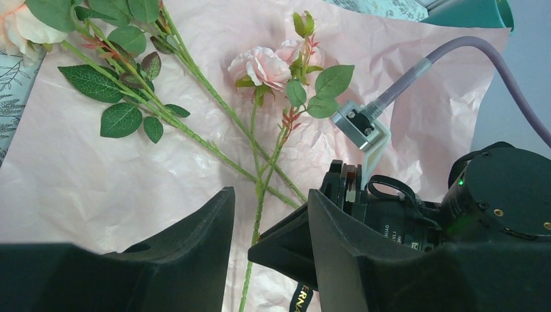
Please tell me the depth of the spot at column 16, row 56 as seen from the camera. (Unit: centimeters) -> 23.2 cm
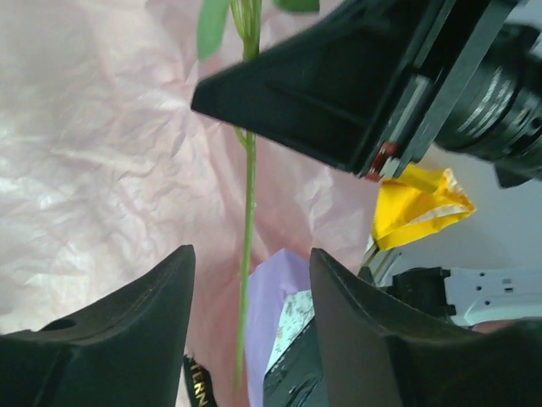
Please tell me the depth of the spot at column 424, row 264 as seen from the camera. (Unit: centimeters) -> 80.6 cm
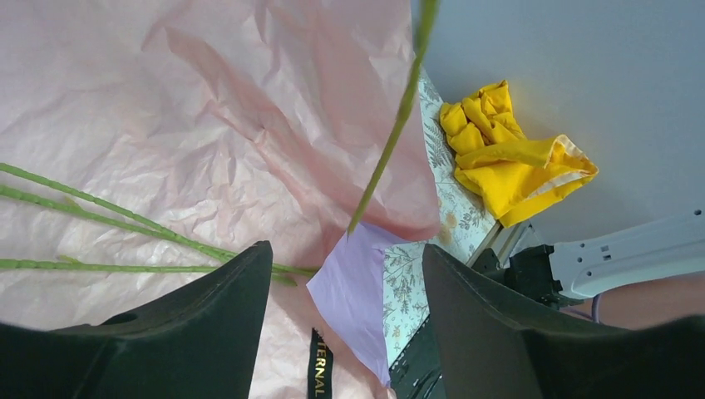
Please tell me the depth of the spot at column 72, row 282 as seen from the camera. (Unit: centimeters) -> 25.4 cm
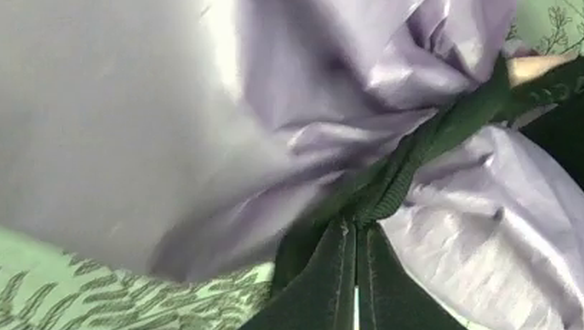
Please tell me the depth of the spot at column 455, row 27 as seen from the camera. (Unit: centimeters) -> 15.2 cm
